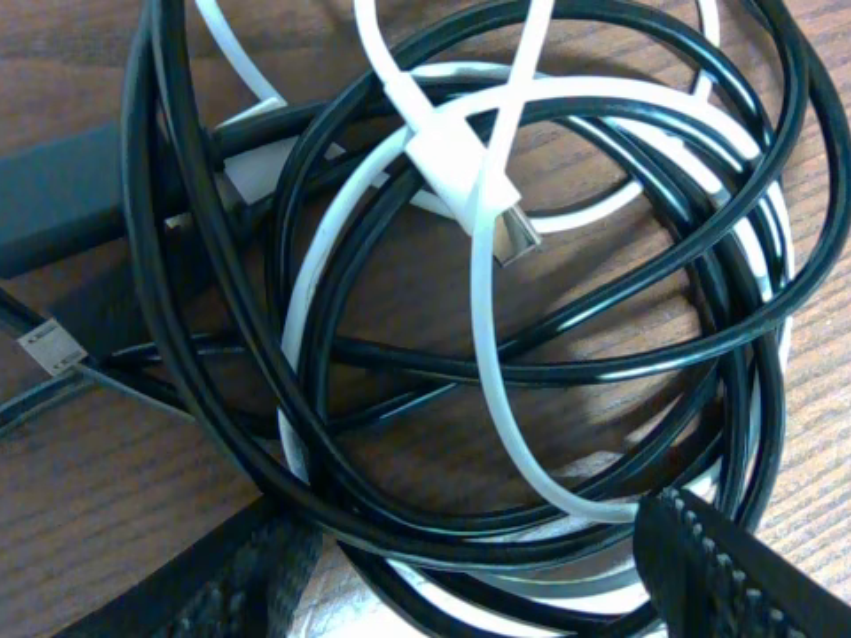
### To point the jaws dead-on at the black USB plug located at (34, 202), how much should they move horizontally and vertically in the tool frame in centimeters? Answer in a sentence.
The offset is 5.9 centimetres left and 5.3 centimetres up.

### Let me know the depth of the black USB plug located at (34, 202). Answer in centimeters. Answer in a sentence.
I'd say 7.6 centimetres.

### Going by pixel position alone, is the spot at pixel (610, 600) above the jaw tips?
No.

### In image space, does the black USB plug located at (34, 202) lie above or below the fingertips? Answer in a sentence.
In the picture, the black USB plug located at (34, 202) is above the fingertips.

